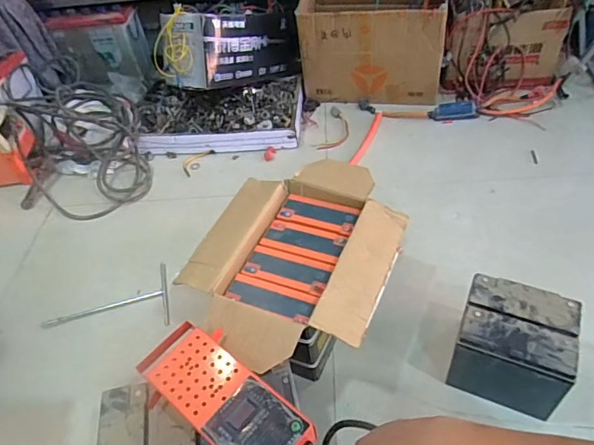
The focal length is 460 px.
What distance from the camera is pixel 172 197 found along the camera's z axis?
1326 mm

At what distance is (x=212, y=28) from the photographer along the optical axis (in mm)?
1243

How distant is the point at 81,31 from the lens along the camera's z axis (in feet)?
5.099

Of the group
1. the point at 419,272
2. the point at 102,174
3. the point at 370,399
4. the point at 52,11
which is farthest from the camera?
the point at 52,11

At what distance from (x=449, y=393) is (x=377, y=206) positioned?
14.97 inches

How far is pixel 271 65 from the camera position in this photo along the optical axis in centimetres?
148.6

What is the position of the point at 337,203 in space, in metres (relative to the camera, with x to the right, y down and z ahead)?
(0.086, -0.040, 0.986)

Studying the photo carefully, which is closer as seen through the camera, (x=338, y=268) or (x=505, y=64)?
(x=338, y=268)

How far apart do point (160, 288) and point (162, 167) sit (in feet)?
1.443

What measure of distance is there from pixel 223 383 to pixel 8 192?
3.579 ft

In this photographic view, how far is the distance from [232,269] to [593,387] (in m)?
0.711

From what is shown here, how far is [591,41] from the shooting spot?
1.391 meters

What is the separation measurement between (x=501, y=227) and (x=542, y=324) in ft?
1.467

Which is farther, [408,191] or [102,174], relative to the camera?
[102,174]

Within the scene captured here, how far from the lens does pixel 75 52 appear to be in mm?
1592

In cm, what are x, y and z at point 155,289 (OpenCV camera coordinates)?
(-33.6, 15.9, 111.0)

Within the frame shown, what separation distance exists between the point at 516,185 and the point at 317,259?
2.153ft

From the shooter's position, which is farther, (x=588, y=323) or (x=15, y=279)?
(x=15, y=279)

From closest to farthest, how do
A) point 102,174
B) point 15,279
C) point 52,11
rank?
point 15,279 → point 102,174 → point 52,11

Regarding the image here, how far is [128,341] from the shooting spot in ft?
3.326

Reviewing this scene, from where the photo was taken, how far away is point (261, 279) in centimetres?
88.7

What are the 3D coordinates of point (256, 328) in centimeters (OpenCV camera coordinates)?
(-6.9, 18.1, 79.3)

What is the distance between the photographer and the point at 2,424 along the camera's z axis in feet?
3.004
